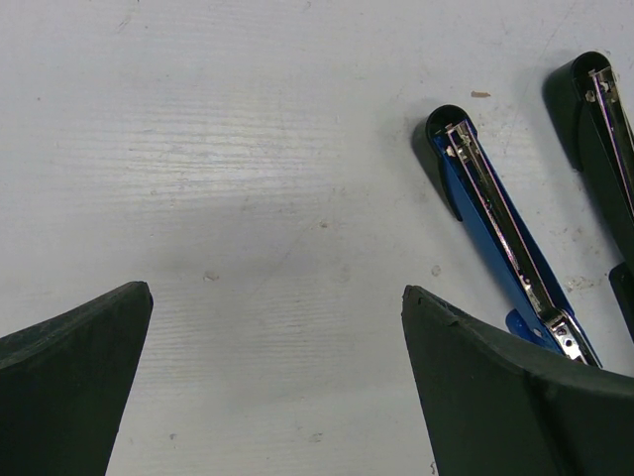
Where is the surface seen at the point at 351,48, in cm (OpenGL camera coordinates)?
(1.9, 10.8, -24.7)

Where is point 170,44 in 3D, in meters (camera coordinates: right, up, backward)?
(-0.079, 0.104, -0.226)

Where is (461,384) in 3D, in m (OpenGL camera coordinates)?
(0.033, -0.033, -0.099)

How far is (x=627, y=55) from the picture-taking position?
28.4cm

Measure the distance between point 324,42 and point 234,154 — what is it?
0.08 meters

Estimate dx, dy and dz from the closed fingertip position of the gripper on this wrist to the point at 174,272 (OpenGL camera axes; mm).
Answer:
(-65, 0, -88)

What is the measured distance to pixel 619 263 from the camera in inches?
11.69

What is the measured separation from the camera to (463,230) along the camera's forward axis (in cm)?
27.1

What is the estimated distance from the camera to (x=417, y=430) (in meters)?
0.28

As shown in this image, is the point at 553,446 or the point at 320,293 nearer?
the point at 553,446

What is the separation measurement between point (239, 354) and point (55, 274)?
4.36 inches

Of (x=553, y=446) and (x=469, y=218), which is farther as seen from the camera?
(x=469, y=218)

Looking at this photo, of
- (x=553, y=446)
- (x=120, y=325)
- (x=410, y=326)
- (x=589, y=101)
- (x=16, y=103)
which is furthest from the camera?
(x=589, y=101)

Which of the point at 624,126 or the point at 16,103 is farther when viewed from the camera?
the point at 624,126

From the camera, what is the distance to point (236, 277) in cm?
24.4

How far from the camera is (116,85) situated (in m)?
0.22

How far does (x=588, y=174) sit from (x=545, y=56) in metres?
0.08

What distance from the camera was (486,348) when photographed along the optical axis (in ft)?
0.29

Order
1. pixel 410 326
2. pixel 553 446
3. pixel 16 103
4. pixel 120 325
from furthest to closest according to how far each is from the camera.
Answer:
pixel 16 103
pixel 410 326
pixel 120 325
pixel 553 446

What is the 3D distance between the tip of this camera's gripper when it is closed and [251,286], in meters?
0.10

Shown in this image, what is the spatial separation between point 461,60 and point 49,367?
26.3 centimetres

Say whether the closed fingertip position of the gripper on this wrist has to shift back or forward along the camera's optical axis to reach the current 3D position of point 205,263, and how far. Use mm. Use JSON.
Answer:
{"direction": "forward", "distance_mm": 91}

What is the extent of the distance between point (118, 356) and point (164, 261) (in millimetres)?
121

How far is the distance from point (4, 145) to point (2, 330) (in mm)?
99

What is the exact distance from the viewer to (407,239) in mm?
264

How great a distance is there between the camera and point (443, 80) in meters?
0.26

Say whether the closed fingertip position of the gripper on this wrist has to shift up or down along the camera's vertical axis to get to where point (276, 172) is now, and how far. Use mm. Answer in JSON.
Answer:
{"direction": "up", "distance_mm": 56}
